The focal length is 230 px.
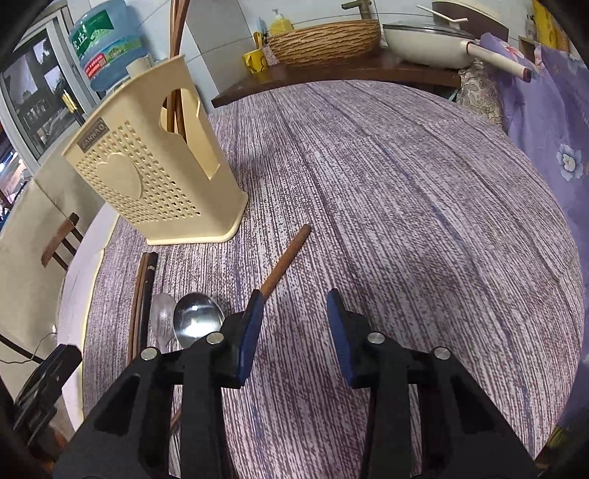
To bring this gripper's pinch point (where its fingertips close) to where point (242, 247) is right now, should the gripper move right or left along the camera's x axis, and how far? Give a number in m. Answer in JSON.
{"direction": "left", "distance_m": 0.045}

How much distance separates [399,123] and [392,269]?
0.214 metres

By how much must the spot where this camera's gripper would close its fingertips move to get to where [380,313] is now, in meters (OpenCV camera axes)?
(0.051, 0.010, -0.002)

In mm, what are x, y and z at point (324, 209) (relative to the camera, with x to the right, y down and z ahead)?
(24, -24, 190)

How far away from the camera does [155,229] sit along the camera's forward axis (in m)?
0.204

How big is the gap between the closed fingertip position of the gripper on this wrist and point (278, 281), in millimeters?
34

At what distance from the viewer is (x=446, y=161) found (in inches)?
7.25

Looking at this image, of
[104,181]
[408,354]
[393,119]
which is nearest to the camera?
[408,354]

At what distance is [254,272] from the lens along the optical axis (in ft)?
0.558

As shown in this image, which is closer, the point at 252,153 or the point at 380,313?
the point at 380,313

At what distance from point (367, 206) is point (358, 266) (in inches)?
2.19

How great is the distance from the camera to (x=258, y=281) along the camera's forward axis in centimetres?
16.4

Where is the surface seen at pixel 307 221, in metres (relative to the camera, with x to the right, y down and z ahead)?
(0.010, -0.014, 0.187)

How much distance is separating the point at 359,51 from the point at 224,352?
736mm

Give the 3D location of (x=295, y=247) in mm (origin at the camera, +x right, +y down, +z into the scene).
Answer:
(0, 7, 172)

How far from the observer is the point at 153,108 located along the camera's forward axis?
0.331 ft

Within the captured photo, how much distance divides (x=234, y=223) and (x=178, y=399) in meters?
0.159

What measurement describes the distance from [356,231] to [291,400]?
0.412 ft

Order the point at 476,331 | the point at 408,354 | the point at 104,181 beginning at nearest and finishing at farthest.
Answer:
the point at 408,354
the point at 476,331
the point at 104,181

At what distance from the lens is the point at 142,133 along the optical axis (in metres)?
0.106

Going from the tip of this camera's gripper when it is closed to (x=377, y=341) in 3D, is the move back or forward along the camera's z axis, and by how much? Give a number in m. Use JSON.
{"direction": "back", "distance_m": 0.054}

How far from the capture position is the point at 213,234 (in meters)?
0.196

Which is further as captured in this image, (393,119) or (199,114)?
(393,119)

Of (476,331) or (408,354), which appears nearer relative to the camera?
(408,354)

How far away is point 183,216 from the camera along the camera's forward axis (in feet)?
0.589

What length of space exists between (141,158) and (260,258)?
0.391 ft

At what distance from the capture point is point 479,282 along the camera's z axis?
0.375 feet
